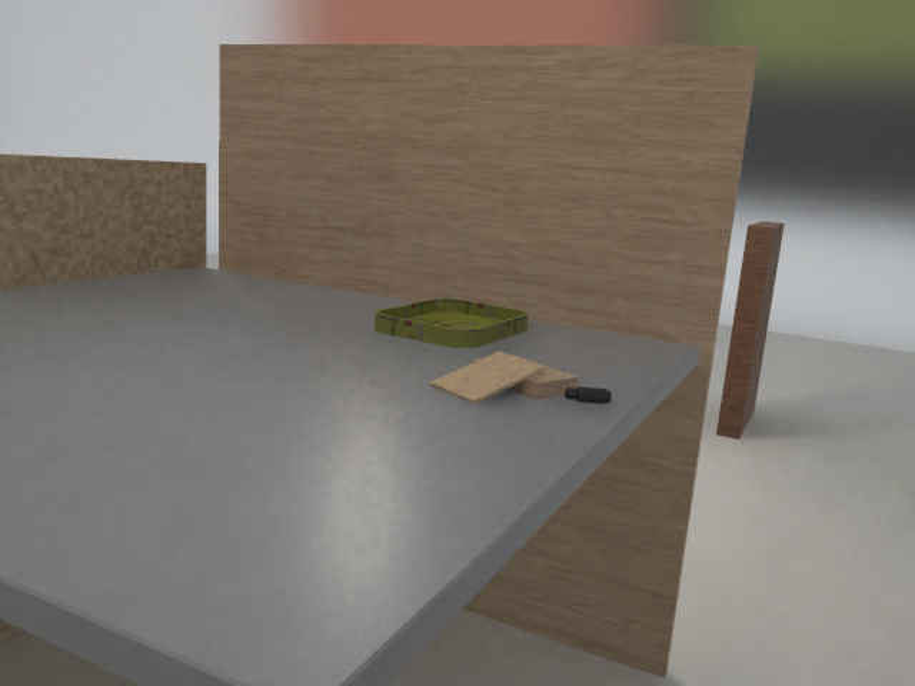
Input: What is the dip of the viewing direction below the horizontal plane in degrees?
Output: around 13 degrees
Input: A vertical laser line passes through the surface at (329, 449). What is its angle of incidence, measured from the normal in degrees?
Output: around 0 degrees
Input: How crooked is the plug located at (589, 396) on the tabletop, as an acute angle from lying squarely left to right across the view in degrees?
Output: around 3 degrees
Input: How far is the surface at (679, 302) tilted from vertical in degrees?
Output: around 0 degrees
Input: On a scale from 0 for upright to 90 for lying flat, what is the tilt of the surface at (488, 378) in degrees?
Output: around 76 degrees
